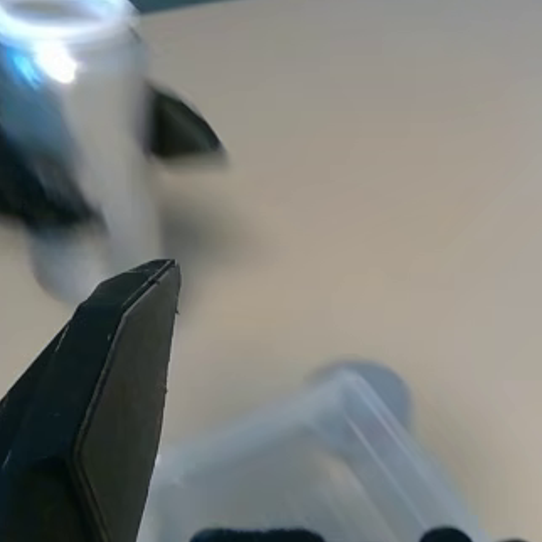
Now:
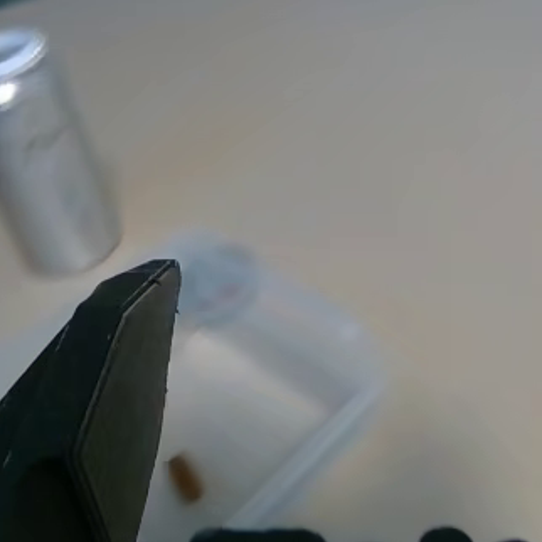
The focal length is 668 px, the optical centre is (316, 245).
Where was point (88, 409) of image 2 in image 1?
on the gripper
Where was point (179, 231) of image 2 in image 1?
[312, 340]
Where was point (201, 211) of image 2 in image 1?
[341, 320]
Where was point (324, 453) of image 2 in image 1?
out of view
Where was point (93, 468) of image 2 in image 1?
on the gripper
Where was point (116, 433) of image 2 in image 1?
on the gripper
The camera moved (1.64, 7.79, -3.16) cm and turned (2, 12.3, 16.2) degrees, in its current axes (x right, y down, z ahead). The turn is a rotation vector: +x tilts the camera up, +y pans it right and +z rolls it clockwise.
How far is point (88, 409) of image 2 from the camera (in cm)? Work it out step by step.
Same point in image 1: it moves with the camera, so can't triangulate
Estimated depth ≈ 8.2 cm
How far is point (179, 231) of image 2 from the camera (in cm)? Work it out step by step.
Same point in image 1: (312, 340)
Lens distortion: small
Without the rotation = (312, 340) rotated by (-2, -12.3, -16.2) degrees = (199, 384)
Shift in y = 384 − 231 = 153 px
Pixels from centre = 384 − 245 = 139 px
Depth = (focal length × move down − pixels from centre × move ahead) / shift = (668 × 7.79 − 139 × (-3.16)) / 153 = (5203.72 − (-439.24)) / 153 = 5642.96 / 153 = 36.9 cm
